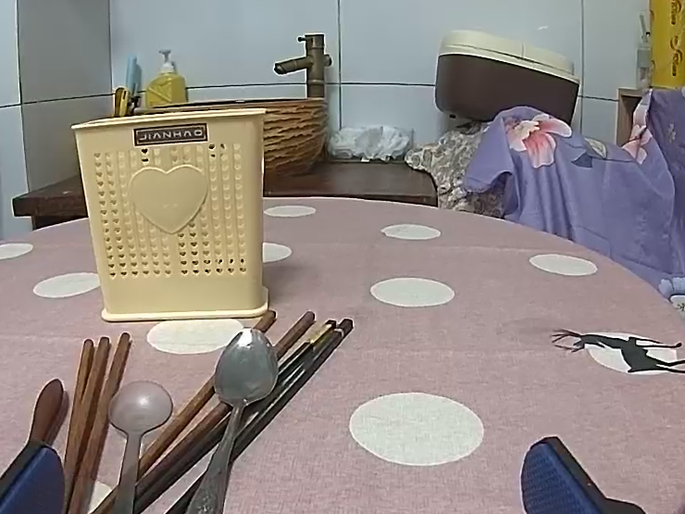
camera depth of the cream perforated utensil holder (m)	0.40
measured depth of the metal spoon at column 245, row 371 (m)	0.31
width of the cream perforated utensil holder in scene (m)	0.13
